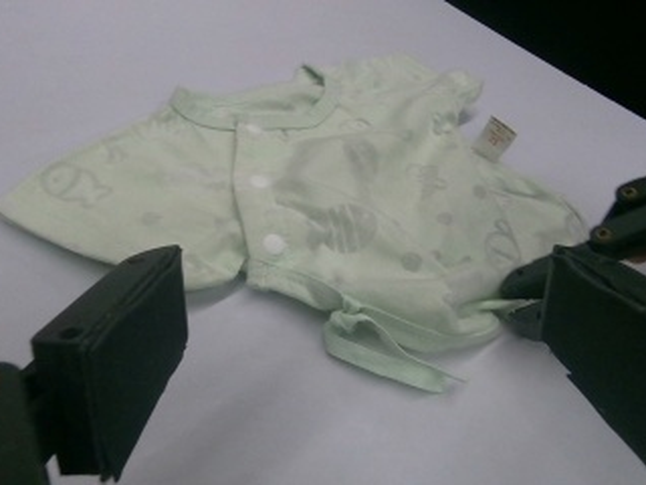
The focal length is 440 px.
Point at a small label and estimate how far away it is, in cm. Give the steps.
Pixel: (495, 138)
Opposite edges: (484, 156), (505, 124)
Apparent span = √((505 - 484)² + (156 - 124)²) = 38 px
Physical span ≈ 2.3 cm
Distance from the camera = focal length · physical span / apparent span = 440 · 2.3 / 38 = 26.6 cm
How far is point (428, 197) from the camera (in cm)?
23.9
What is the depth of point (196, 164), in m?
0.22
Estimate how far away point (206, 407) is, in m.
0.15
